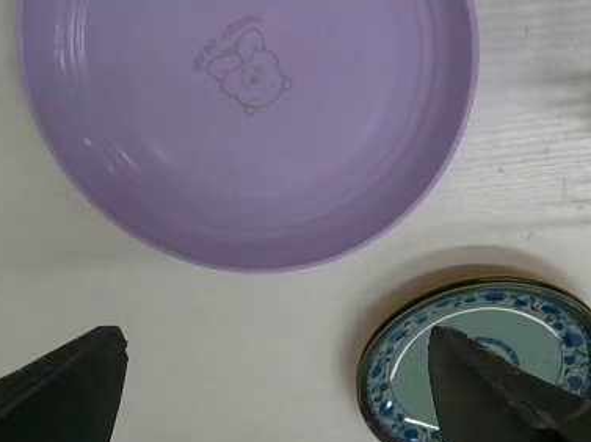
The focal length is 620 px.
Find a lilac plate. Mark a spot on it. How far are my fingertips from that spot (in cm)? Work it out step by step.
Where the fingertips would meet: at (271, 339), depth ≈ 14.9 cm
Lilac plate: at (248, 58), depth ≈ 28.6 cm
Ahead = object depth - fingertip depth = 28.6 - 14.9 = 13.7 cm
Right of the fingertips ≈ -1.6 cm
Down from the fingertips ≈ -11.6 cm
Total distance = √(ahead² + right² + down²) = √(13.7² + (-1.6)² + (-11.6)²) = 18.0 cm
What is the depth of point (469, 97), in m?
0.274
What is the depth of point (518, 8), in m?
0.270
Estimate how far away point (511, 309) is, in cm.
35.1
